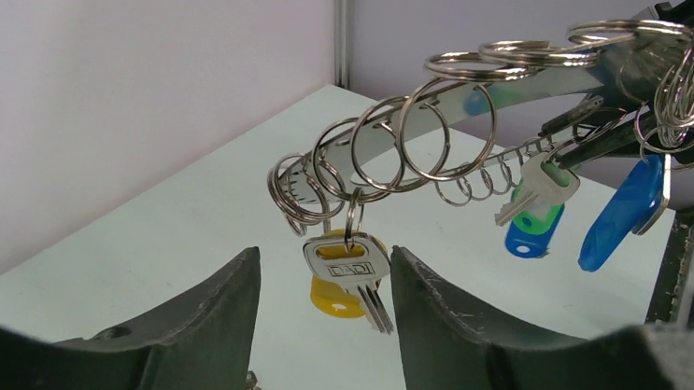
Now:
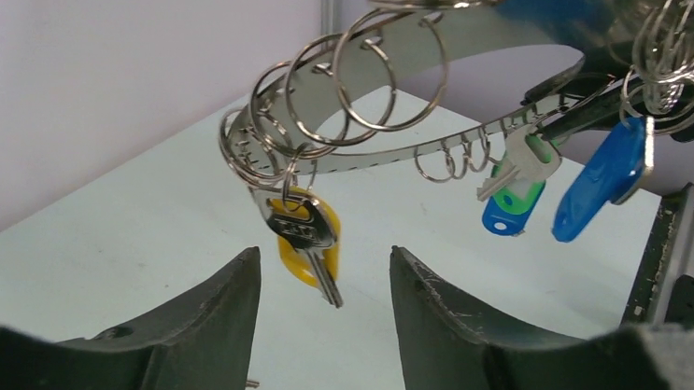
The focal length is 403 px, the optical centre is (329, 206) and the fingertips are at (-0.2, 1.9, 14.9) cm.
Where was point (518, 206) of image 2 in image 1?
[538, 227]
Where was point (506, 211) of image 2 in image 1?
[527, 232]
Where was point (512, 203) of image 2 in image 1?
[531, 224]
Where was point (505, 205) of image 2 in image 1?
[525, 227]
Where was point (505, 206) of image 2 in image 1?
[525, 227]
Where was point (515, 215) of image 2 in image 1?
[535, 235]
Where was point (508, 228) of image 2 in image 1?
[531, 250]
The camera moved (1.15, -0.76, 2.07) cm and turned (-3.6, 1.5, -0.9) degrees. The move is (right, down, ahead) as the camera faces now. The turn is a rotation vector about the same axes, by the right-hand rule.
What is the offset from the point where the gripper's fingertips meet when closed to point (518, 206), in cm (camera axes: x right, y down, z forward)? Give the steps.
Same point in image 1: (538, 227)
Lens distortion: small
With the camera's turn undone = (538, 227) rotated by (3.6, -1.5, 0.9) degrees = (524, 205)
Shift in x = 524 − 518 = 6 px, too small to triangulate
Depth by eye ≈ 21.4 cm
Right of the camera = (x − centre x) × depth / focal length = (518 − 329) × 21.4 / 403 = 10.0 cm
Down from the camera = (y − centre y) × depth / focal length = (206 − 206) × 21.4 / 403 = 0.0 cm
Offset = (right, down, depth) − fingertips = (10.0, 0.0, 21.4) − (-0.2, 1.9, 14.9) = (10.2, -1.9, 6.5) cm
If I closed now, would that point be between the fingertips? no
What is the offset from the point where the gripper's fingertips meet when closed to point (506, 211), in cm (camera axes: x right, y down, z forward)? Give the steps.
Same point in image 1: (527, 232)
Lens distortion: small
With the camera's turn undone = (527, 232) rotated by (3.6, -1.5, 0.9) degrees = (513, 209)
Shift in x = 513 − 506 = 7 px, too small to triangulate
Depth by eye ≈ 21.9 cm
Right of the camera = (x − centre x) × depth / focal length = (506 − 329) × 21.9 / 403 = 9.6 cm
Down from the camera = (y − centre y) × depth / focal length = (211 − 206) × 21.9 / 403 = 0.3 cm
Offset = (right, down, depth) − fingertips = (9.6, 0.3, 21.9) − (-0.2, 1.9, 14.9) = (9.8, -1.6, 7.0) cm
If I closed now, would that point be between the fingertips? no
